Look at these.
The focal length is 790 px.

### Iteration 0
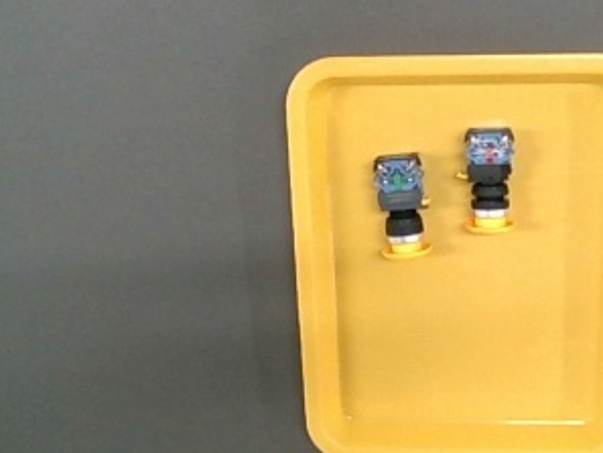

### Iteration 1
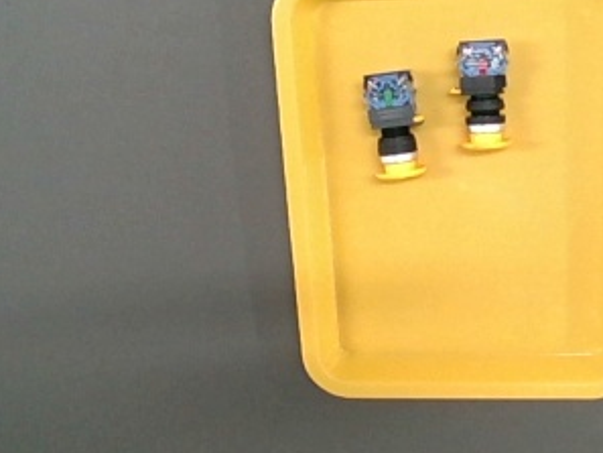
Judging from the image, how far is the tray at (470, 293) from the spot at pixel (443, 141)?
It comes to 12.5 cm.

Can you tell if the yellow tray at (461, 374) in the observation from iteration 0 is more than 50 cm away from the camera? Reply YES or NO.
YES

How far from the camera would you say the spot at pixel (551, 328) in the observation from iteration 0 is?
Roughly 62.2 cm.

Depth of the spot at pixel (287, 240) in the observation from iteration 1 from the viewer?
64.9 cm, roughly.

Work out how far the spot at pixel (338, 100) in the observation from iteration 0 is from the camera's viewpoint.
The spot at pixel (338, 100) in the observation from iteration 0 sits about 61.0 cm away.

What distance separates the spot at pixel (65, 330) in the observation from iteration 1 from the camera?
72.2 cm or so.

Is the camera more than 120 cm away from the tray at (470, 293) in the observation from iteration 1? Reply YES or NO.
NO

